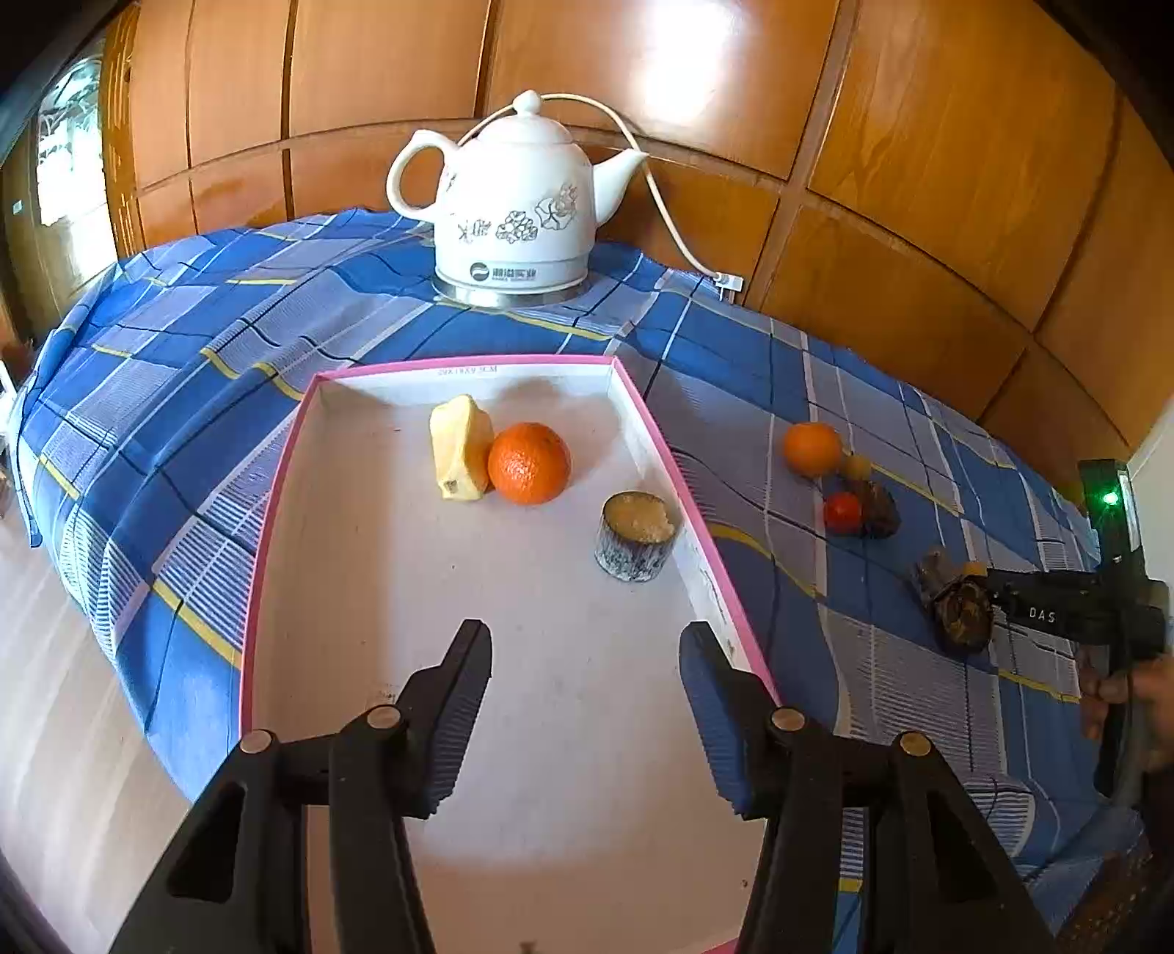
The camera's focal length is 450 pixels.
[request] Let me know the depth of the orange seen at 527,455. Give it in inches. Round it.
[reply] 8 in.
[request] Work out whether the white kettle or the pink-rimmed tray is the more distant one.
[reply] The white kettle.
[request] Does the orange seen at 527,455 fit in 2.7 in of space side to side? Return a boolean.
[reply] True
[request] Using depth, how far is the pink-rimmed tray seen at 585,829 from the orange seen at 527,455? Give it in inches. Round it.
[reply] 6 in.
